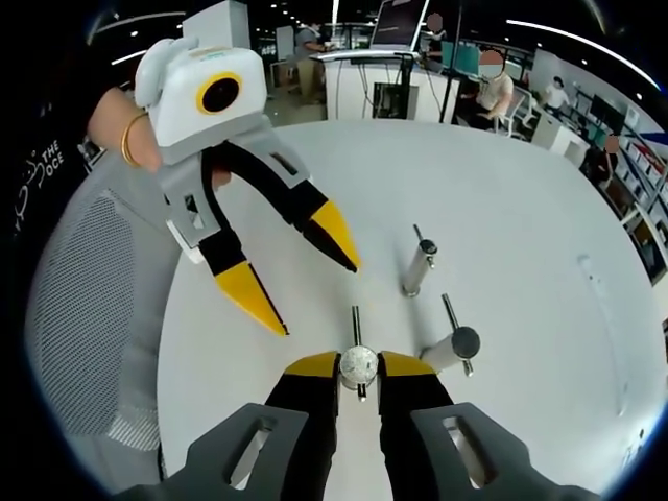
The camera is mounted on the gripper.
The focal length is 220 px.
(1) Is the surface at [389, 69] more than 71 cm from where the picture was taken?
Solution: Yes
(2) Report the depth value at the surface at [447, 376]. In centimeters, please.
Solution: 14.5 cm
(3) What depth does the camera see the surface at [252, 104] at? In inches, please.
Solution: 4.1 in
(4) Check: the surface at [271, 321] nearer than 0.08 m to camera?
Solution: No
